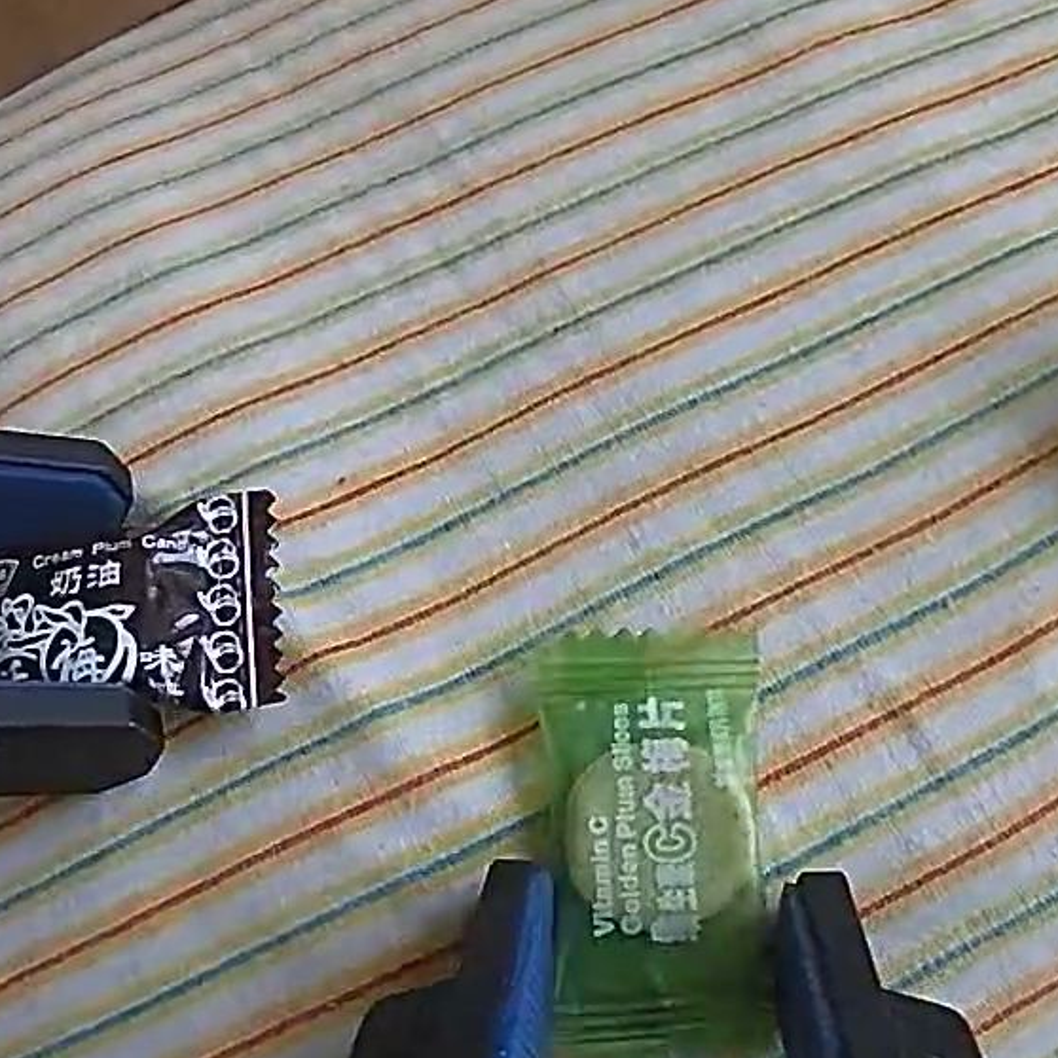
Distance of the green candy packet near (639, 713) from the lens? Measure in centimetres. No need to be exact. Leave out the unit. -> 13
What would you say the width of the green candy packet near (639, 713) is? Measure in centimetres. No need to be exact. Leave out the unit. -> 2
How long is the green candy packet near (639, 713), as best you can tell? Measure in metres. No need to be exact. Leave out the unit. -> 0.05
